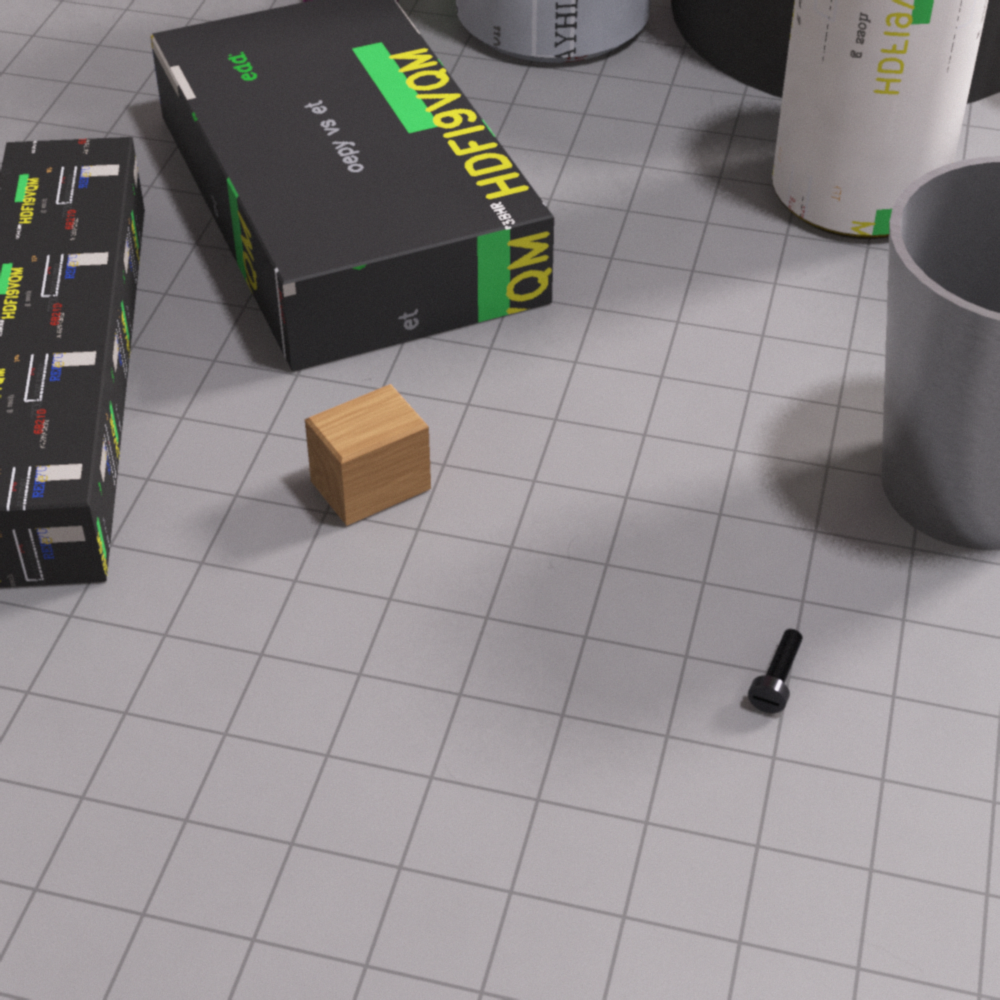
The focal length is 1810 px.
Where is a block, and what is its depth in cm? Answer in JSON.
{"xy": [368, 454], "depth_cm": 55.5}
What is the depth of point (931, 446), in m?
0.539
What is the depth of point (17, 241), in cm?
61.9
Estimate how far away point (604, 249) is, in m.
0.672
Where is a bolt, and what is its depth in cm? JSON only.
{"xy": [773, 683], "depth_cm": 51.1}
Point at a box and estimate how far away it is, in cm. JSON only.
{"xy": [64, 351], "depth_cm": 57.8}
